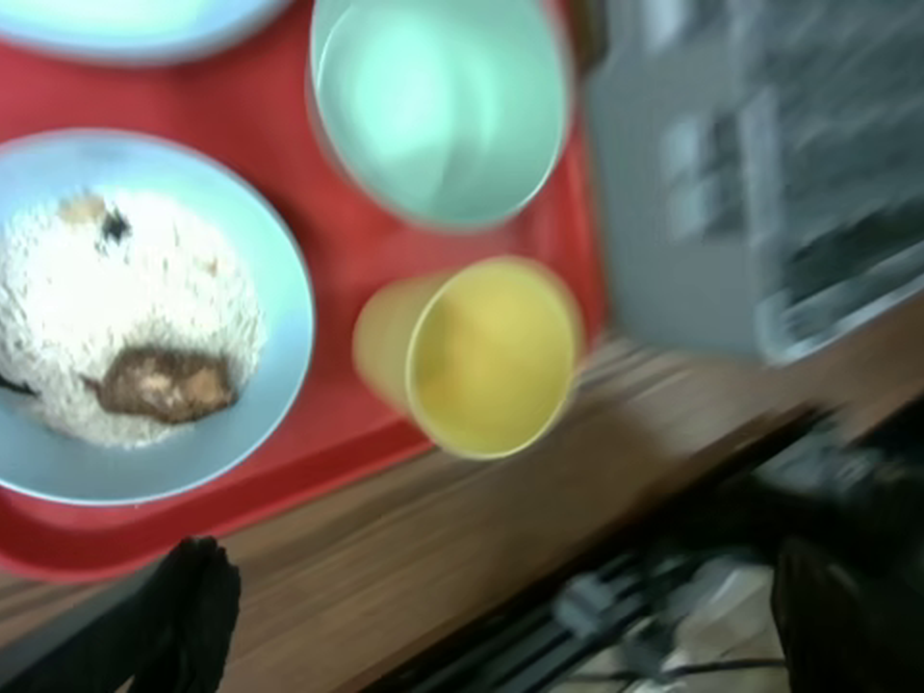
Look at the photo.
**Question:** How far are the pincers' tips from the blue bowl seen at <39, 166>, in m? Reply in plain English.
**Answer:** The distance from the fingertips to the blue bowl seen at <39, 166> is 0.207 m.

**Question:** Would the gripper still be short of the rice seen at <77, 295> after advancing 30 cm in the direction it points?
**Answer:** no

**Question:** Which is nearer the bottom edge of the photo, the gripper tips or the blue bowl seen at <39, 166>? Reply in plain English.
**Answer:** The gripper tips are nearer the bottom of the photo than the blue bowl seen at <39, 166>.

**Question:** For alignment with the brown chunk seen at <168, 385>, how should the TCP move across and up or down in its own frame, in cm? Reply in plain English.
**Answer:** Aligning the claw with the brown chunk seen at <168, 385> in the tool frame takes 12.5 cm to the left and 4.2 cm down.

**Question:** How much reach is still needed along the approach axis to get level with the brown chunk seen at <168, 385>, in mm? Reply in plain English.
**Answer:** In the gripper's forward direction, the gap from the tips to the brown chunk seen at <168, 385> measures 130 mm.

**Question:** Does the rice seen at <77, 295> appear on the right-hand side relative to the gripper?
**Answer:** no

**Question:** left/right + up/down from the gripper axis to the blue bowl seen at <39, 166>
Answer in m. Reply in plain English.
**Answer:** To center the blue bowl seen at <39, 166> on the tool axis, the gripper moves 0.152 m to the left and 0.037 m up.

